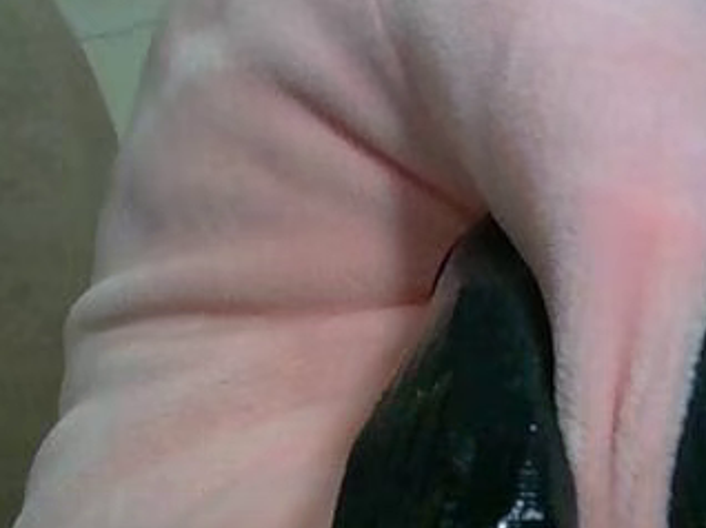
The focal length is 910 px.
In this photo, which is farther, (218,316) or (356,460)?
(218,316)

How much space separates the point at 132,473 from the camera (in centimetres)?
11.5

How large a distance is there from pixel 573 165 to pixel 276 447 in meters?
0.052

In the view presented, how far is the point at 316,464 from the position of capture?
10.2 centimetres

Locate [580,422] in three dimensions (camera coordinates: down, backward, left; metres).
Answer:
(0.011, -0.062, -0.016)

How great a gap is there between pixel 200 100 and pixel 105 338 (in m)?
0.037

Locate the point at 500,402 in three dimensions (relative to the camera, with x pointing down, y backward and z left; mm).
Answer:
(9, -61, -10)

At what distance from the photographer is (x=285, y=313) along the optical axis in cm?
12.1

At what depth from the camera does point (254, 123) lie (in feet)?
0.414

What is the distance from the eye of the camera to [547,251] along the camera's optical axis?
0.226 ft

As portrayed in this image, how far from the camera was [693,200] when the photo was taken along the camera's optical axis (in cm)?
6.7

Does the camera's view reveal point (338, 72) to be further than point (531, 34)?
Yes

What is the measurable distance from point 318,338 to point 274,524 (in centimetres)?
2.6

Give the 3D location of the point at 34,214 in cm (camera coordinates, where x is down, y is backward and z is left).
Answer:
(-2.2, -40.2, 13.1)

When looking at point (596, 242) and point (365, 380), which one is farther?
point (365, 380)

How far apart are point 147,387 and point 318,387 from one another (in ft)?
0.083

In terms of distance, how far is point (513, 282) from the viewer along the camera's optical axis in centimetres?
7.1

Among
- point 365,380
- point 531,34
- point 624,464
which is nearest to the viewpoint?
point 624,464

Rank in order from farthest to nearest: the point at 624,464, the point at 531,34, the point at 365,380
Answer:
1. the point at 365,380
2. the point at 531,34
3. the point at 624,464

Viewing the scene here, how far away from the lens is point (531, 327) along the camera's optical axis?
66 millimetres

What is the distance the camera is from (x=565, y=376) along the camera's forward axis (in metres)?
0.063
